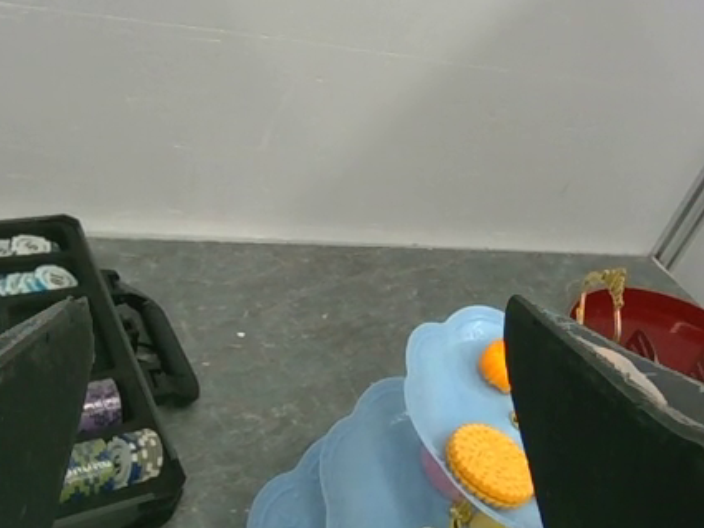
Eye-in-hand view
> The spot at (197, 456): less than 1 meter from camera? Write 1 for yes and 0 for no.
1
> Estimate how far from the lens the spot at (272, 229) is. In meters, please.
0.859 meters.
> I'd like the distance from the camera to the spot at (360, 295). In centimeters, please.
80.4 centimeters.
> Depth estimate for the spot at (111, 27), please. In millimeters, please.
657 millimeters.
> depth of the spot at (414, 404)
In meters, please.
0.389 meters.
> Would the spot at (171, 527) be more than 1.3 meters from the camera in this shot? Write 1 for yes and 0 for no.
0
